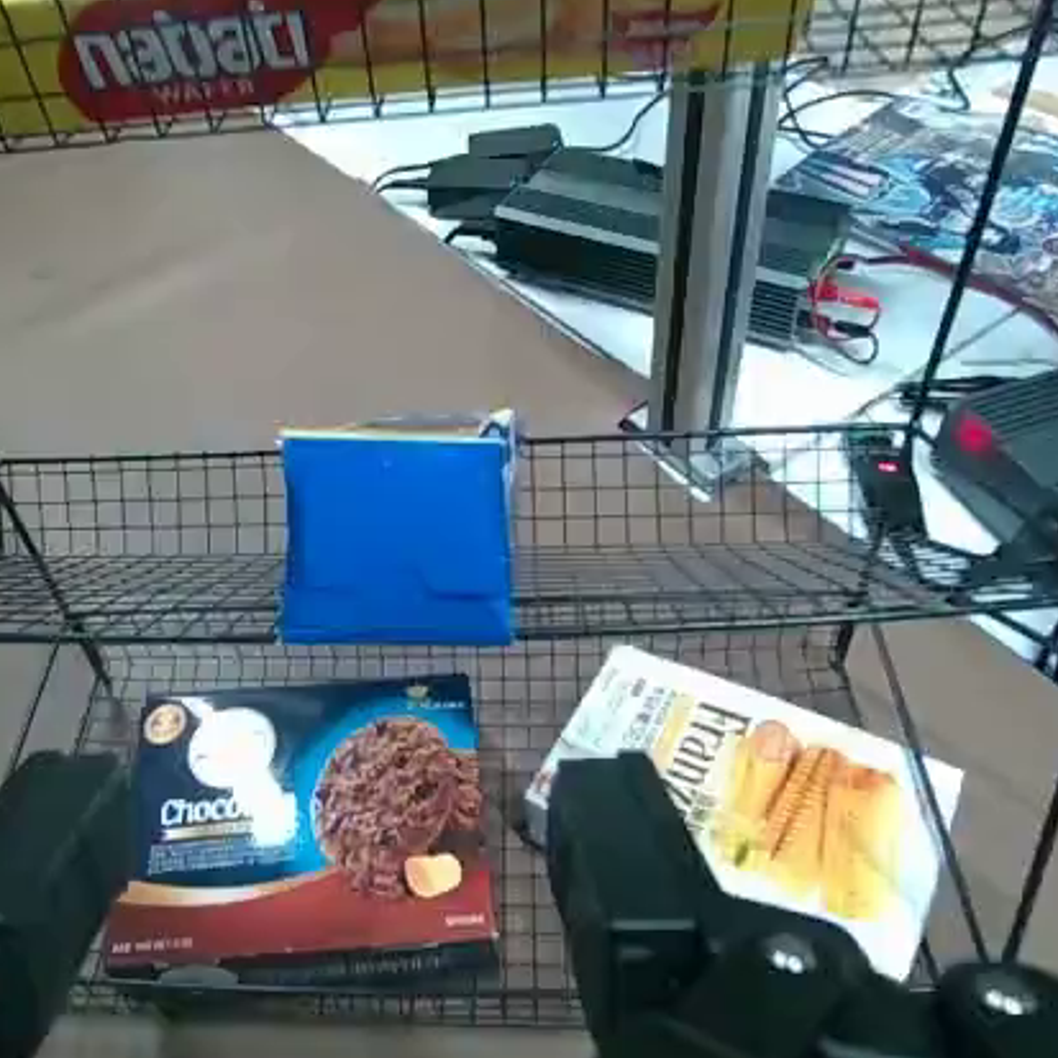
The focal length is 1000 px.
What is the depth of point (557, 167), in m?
0.806
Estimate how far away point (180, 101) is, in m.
0.232
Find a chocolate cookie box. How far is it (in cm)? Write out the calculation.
Location: (308, 818)
Endpoints: (282, 686), (303, 983)
Apparent span = sqrt((303 - 282)**2 + (983 - 686)**2) = 298 px
Real span ~ 12.7 cm
Depth = focal length * real span / apparent span = 1000 * 12.7 / 298 = 42.6 cm
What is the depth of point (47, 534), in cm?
64.8
